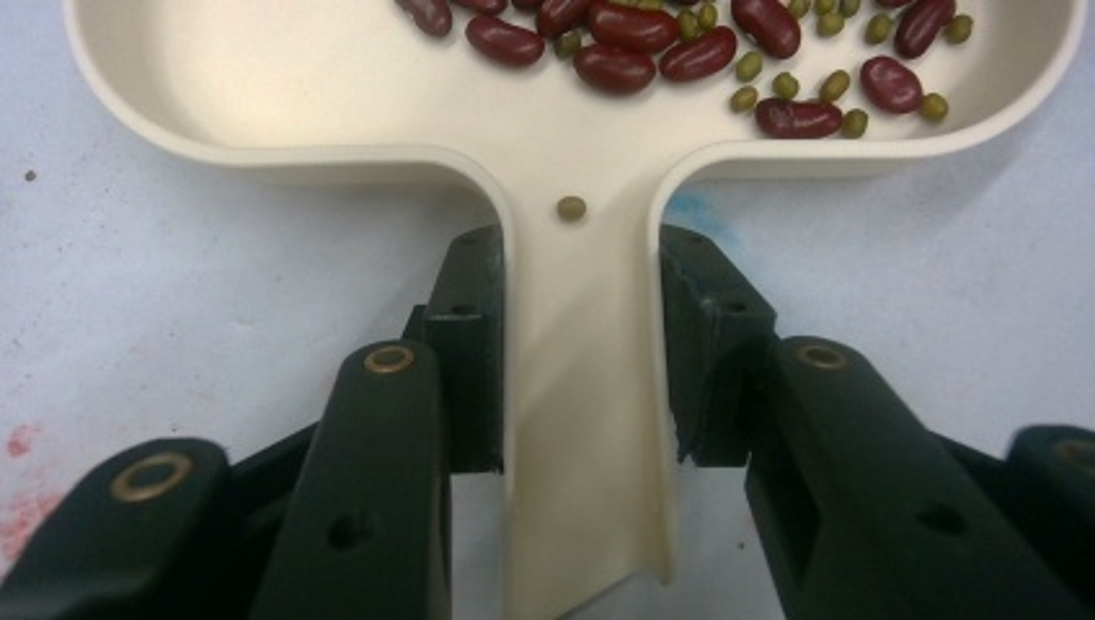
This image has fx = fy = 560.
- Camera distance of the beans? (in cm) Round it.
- about 10 cm
